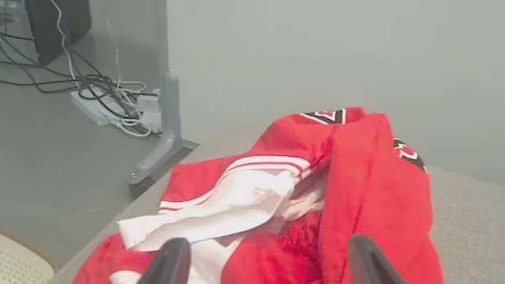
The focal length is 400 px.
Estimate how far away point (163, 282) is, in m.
0.09
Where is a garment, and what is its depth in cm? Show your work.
Location: (268, 207)
Opposite edges: (86, 260), (431, 220)
Span in pixels = √((431 − 86)² + (260 − 220)²) = 347 px
True span ≈ 23.3 cm
Depth = focal length × true span ÷ span in pixels = 400 × 23.3 ÷ 347 = 26.9 cm
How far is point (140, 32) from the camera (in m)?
1.78
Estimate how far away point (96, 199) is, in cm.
95.1
